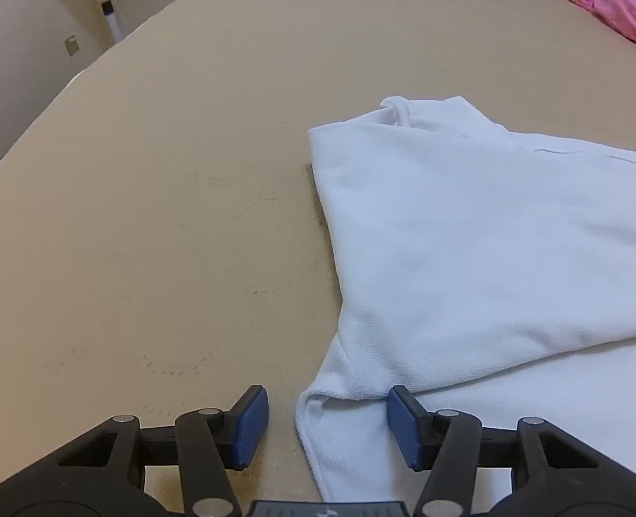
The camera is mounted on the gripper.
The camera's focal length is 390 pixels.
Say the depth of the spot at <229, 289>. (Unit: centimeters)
20.6
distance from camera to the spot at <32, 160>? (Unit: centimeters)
35.1
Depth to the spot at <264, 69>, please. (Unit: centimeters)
40.7
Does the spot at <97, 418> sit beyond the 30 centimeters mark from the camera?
No
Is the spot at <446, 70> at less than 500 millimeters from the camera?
Yes
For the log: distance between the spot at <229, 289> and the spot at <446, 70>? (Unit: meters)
0.346
